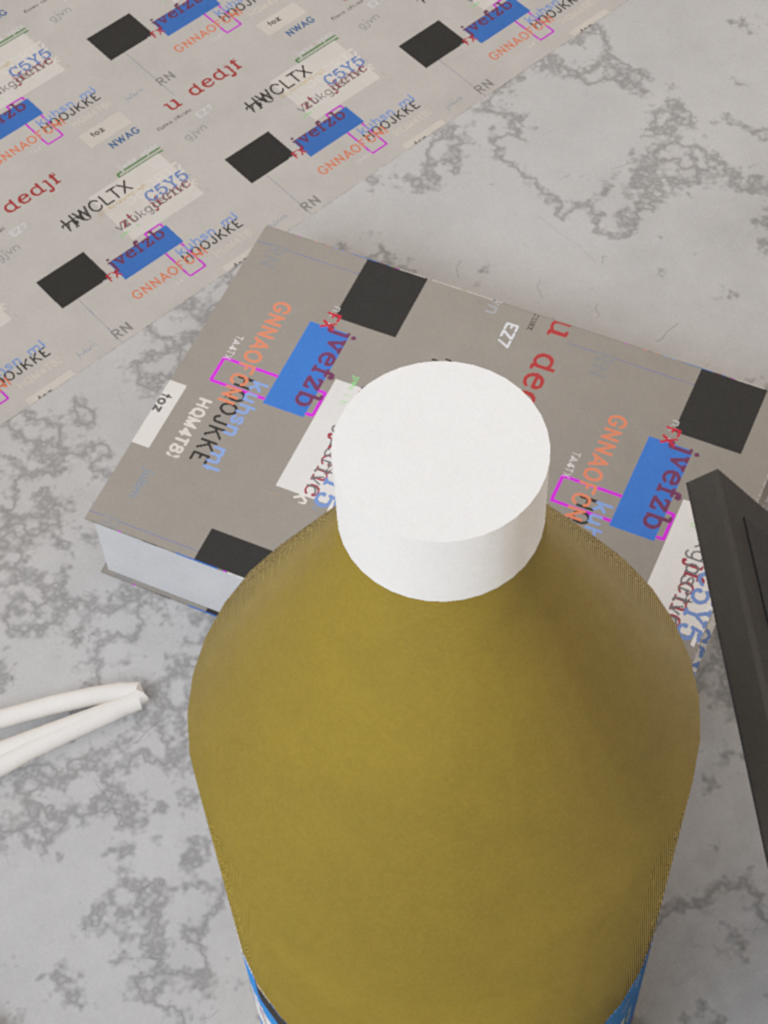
Of the point at (98,714) and the bottle @ (444,733), nearest the camera position is the bottle @ (444,733).
Judging by eye, the point at (27,9) is 1874 mm from the camera.
The depth of the point at (529,806) is 293 mm.
The distance between the lens and the point at (677,380) is 609 mm.
The estimated depth of the point at (413,122) from the camera is 1778 mm.
The camera sees the point at (237,244) at a depth of 1705 mm.
Judging by eye, the point at (124,301) is 1674 mm from the camera.
